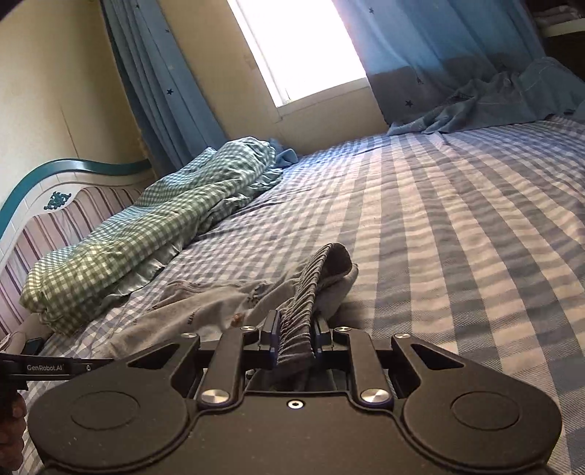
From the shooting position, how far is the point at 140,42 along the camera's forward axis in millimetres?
1016

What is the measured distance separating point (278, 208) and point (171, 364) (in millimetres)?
589

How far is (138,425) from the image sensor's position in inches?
1.59

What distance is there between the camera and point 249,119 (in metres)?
1.303

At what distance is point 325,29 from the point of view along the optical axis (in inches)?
39.75

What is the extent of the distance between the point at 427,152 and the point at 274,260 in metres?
0.502

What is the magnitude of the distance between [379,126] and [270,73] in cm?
62.8

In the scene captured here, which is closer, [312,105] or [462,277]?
[462,277]

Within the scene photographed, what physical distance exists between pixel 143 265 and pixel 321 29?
4.277ft

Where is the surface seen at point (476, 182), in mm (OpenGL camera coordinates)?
(287, 111, -357)

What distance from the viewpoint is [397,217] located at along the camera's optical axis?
14.10 inches

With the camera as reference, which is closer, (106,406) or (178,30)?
(106,406)

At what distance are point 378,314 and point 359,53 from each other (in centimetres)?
122.8

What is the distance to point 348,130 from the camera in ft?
3.939

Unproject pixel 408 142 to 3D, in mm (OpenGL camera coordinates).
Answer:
(365, 354, -784)

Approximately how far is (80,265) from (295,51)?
131.6 cm

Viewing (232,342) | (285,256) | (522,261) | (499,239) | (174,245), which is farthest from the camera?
(174,245)

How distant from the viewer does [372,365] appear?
0.071 meters

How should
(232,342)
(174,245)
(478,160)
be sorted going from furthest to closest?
1. (174,245)
2. (478,160)
3. (232,342)

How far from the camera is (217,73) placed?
1200mm

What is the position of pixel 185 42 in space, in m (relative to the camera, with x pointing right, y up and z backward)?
(-0.630, 1.192, -1.122)

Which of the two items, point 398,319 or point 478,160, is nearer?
point 398,319

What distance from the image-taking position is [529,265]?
177 mm
